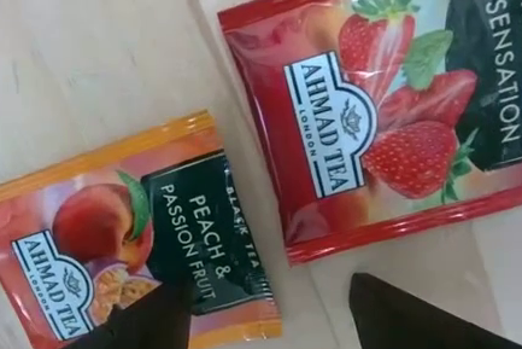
Question: If you stood behind the lens, would the peach sachet located at <128, 257> be on your right compared to the strawberry sachet located at <405, 112>?
Answer: No.

Question: In which direction, rightward or leftward from the camera, would a sideways sweep of the peach sachet located at <128, 257> bring it into contact with the strawberry sachet located at <405, 112>?
Answer: Rightward.

